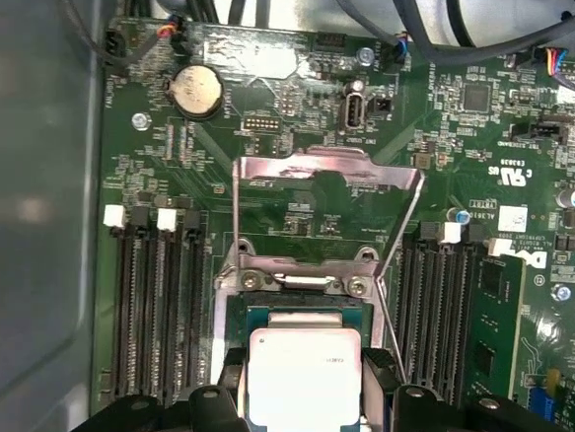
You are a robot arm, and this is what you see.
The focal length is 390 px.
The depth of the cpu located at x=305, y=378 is 15cm.
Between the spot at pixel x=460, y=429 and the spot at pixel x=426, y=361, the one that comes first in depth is the spot at pixel x=460, y=429.
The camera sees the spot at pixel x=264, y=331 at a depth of 15cm.
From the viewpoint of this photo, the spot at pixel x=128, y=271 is 17cm away.
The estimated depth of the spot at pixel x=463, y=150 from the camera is 18cm.
